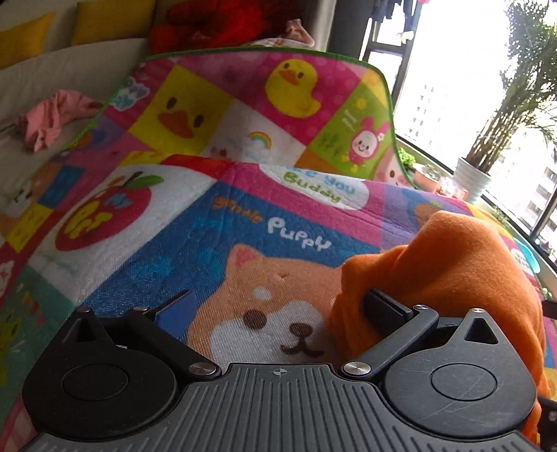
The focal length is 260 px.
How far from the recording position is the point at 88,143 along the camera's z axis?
18.67 inches

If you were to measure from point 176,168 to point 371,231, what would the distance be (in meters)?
0.238

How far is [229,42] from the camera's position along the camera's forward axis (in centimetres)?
70.0

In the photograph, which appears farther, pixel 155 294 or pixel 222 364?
pixel 155 294

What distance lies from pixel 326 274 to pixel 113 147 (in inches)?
21.01

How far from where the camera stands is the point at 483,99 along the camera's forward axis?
5.008 feet

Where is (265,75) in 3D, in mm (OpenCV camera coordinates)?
(-27, -303, 468)

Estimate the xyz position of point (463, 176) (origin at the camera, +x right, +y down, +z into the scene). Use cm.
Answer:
(126.2, -34.8, 145.2)

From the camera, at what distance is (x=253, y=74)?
471 mm

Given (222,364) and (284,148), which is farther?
(284,148)

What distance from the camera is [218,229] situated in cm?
23.2

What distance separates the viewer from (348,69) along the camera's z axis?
46.6 cm

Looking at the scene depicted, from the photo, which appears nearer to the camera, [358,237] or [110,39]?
[358,237]

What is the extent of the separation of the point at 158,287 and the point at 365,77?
554 millimetres

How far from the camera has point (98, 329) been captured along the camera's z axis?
0.230 feet

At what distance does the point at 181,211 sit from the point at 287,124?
0.351 meters

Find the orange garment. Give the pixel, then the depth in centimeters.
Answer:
(454, 271), 10.8 centimeters

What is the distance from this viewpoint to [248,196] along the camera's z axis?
0.276m
